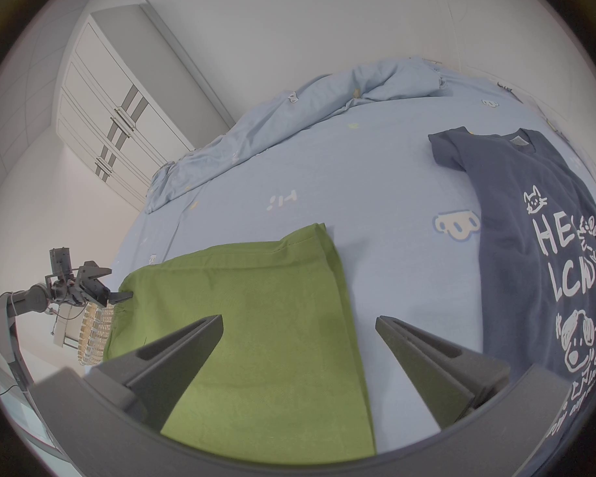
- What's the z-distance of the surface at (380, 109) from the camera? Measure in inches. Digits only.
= 12.0
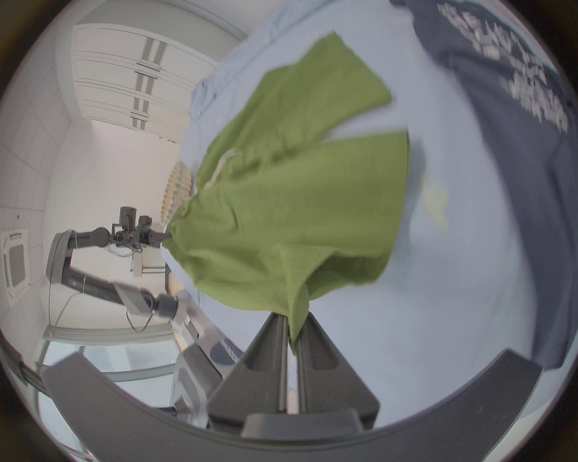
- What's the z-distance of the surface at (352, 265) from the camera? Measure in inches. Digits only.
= 5.2
